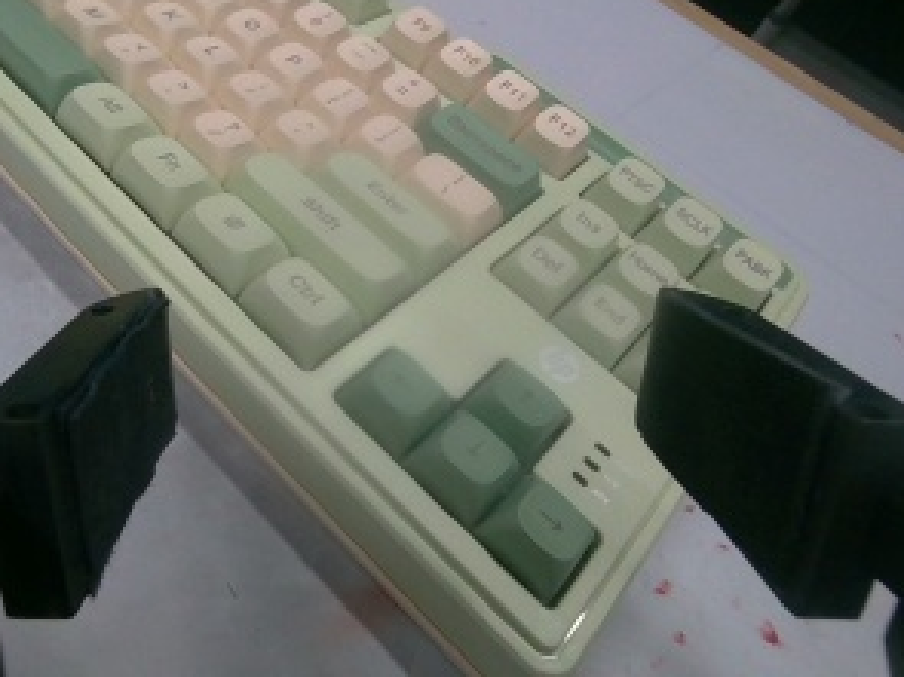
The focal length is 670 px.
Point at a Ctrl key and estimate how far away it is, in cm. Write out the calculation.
Pixel: (298, 307)
Edges: (263, 272), (339, 348)
Span in pixels = √((339 − 263)² + (348 − 272)²) = 107 px
True span ≈ 2.3 cm
Distance = focal length × true span / span in pixels = 670 × 2.3 / 107 = 14.4 cm
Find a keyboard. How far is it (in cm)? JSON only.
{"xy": [412, 243], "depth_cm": 15.9}
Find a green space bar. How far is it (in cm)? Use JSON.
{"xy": [32, 50], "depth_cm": 16.9}
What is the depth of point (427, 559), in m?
0.123
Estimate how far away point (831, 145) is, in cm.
33.3
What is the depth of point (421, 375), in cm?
13.8
